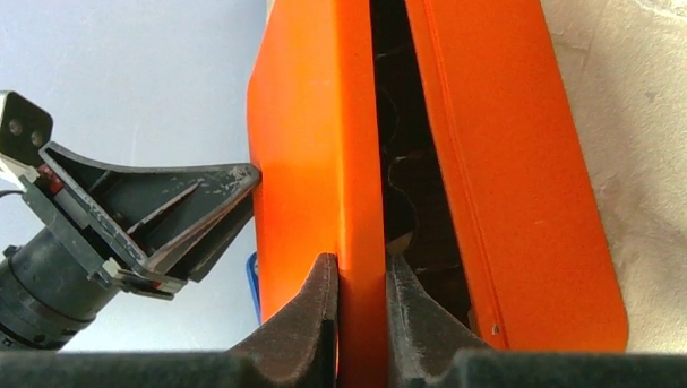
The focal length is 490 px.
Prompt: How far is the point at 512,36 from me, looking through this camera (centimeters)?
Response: Depth: 16 cm.

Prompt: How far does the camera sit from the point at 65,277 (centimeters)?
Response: It's 28 cm away.

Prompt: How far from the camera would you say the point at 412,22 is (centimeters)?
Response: About 15 cm from the camera.

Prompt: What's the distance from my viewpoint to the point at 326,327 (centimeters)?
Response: Around 9 cm.

